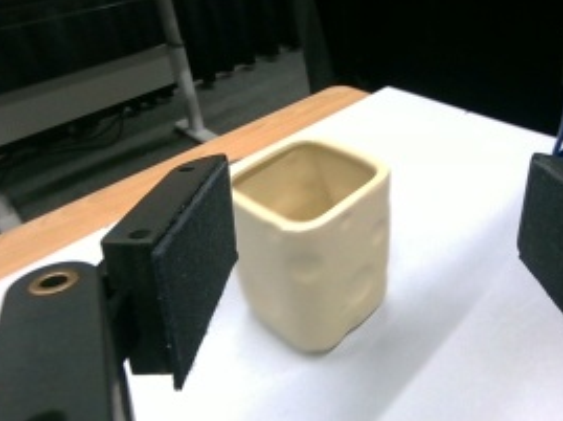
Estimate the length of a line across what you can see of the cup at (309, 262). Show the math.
True span ≈ 13.5 cm
Edges: (307, 352), (312, 139)
Span in the image = sqrt((312 - 307)^2 + (352 - 139)^2) = 213 px
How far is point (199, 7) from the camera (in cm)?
213.1
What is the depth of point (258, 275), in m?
0.270
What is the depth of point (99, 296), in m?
0.067
